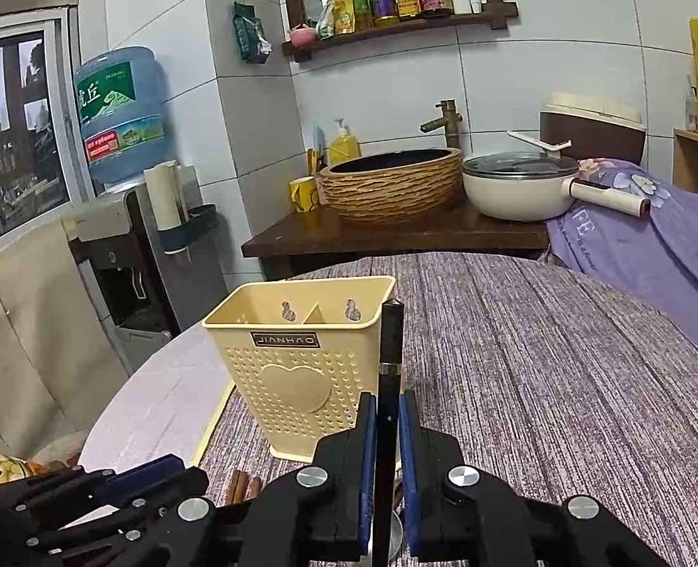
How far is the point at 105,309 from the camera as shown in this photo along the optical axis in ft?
3.635

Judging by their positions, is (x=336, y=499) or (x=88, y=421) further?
(x=88, y=421)

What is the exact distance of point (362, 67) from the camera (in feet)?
3.758

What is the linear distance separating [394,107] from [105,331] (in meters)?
1.207

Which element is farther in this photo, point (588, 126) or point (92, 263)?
point (92, 263)

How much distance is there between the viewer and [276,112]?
1.181 metres

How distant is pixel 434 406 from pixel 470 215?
64.5 centimetres

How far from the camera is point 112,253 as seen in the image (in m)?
0.963

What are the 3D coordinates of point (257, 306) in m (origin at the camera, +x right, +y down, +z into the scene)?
(-0.082, 0.020, 0.342)

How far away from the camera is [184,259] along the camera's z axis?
3.265ft

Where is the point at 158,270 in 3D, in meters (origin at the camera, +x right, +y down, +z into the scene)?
(-0.522, -0.041, 0.967)

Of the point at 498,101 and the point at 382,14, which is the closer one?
the point at 382,14

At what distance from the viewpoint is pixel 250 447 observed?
360mm

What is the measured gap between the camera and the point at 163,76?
0.969 m

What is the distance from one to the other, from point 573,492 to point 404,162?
106.0cm

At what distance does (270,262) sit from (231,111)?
0.460 m

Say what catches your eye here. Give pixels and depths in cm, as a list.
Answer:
- cream utensil holder [299,364]: 26.9 cm
- black chopstick [390,382]: 11.6 cm

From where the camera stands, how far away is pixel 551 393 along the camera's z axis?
335 millimetres
